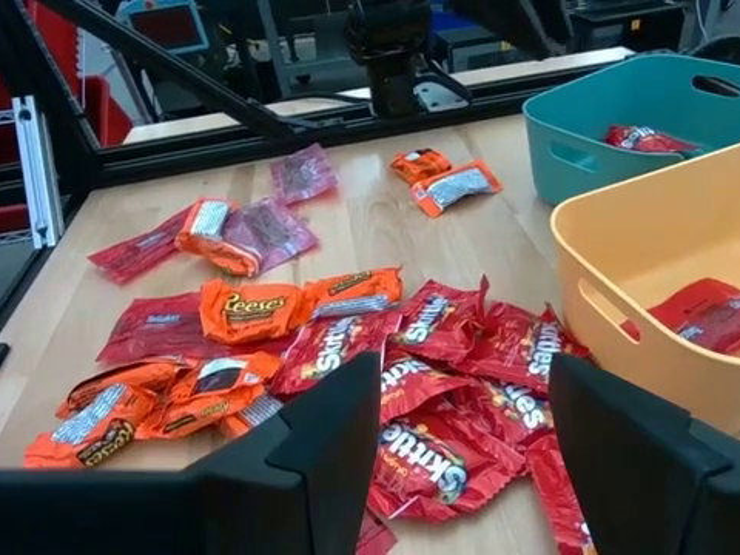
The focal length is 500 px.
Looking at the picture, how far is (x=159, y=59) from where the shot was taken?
52.6 cm

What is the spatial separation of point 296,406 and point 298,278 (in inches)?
13.06

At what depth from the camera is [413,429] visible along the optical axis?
10.20 inches

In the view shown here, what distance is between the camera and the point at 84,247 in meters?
0.496

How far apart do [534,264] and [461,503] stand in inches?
7.86

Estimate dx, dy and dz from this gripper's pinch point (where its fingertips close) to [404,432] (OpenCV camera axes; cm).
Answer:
(-0.3, 6.1, 15.0)

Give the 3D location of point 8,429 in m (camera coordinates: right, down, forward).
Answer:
(-0.222, 0.094, 0.331)

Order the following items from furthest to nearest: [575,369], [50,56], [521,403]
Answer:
[50,56], [521,403], [575,369]

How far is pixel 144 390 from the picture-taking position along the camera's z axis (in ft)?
1.019

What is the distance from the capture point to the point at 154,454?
295mm

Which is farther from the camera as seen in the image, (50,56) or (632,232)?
(50,56)

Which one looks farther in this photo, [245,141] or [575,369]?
[245,141]

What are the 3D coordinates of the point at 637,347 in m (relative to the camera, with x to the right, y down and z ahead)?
(0.128, 0.034, 0.227)

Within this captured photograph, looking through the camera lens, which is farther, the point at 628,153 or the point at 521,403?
the point at 628,153

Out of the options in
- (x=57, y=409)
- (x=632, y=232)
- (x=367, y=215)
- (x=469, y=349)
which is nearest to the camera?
(x=469, y=349)

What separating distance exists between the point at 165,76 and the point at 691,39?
2935 millimetres

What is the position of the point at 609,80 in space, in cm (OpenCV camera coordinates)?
(23.0, -18.9, 45.9)

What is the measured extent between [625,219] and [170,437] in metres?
0.302

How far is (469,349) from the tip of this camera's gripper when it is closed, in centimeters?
18.8

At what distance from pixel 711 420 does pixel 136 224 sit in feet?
1.655

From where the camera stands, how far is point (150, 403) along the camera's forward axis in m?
0.307

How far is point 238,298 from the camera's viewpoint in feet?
1.193

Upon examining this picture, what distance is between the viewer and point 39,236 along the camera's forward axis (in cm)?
51.1

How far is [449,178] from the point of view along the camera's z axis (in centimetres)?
45.8

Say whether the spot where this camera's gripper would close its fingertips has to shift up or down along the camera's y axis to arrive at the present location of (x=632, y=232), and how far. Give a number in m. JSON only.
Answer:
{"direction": "up", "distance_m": 0.049}

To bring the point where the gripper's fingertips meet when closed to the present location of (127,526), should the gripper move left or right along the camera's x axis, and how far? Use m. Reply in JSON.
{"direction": "left", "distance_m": 0.039}

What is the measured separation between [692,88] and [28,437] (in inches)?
23.58
